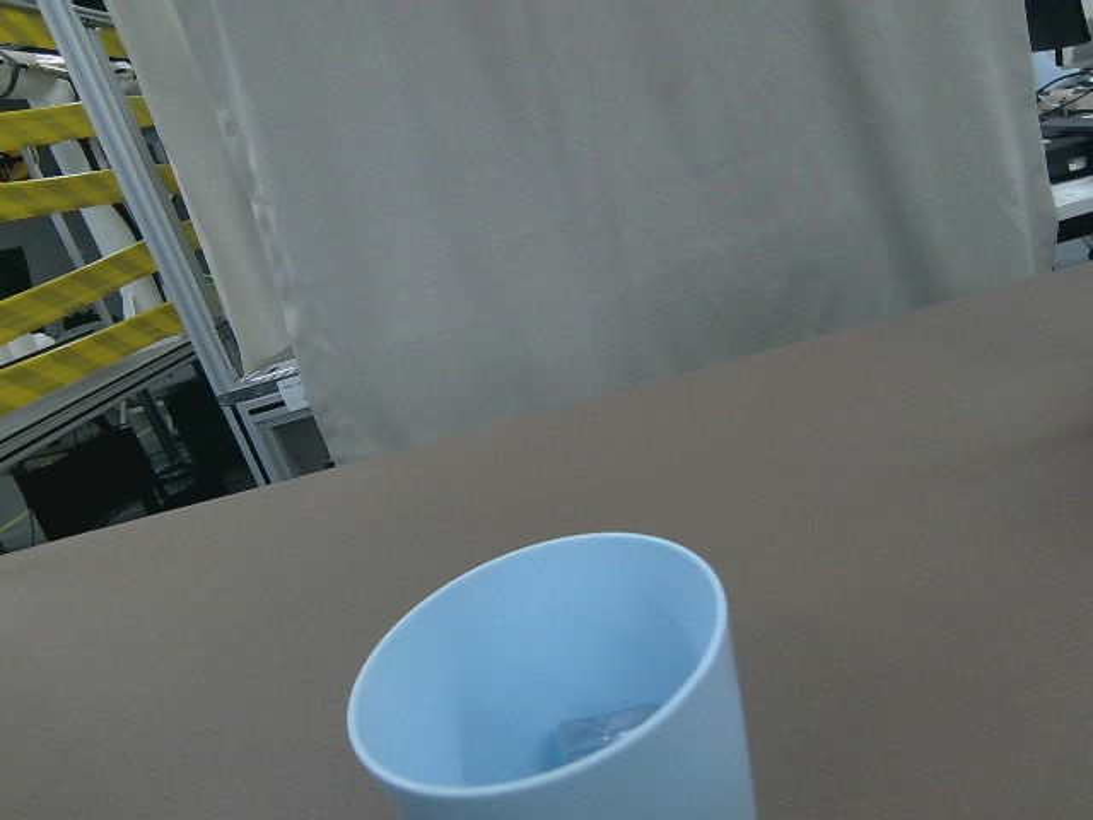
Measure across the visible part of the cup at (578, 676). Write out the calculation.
Real span: about 7.6 cm
Opposite edges: (357, 676), (736, 676)
Span in the image = 736 - 357 = 379 px
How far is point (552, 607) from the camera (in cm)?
19.4
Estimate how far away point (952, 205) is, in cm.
101.1
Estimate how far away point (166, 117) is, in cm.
125.2
